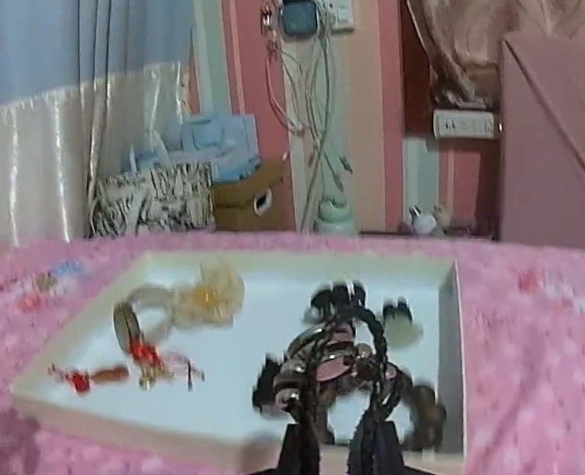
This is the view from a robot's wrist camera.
<question>how far between point x=261, y=113 and point x=511, y=308
(Unit: cm)</question>
<answer>95.2</answer>
<question>Of point x=31, y=314 and point x=254, y=59, which lies nearer to the camera?</question>
<answer>point x=31, y=314</answer>
<question>With point x=14, y=133 as zero, what's the depth of point x=143, y=205, in cm?</question>
<answer>17.8</answer>
<question>I want to know how far point x=261, y=113 is from the camera. (Unit: cm)</question>
<answer>120.6</answer>
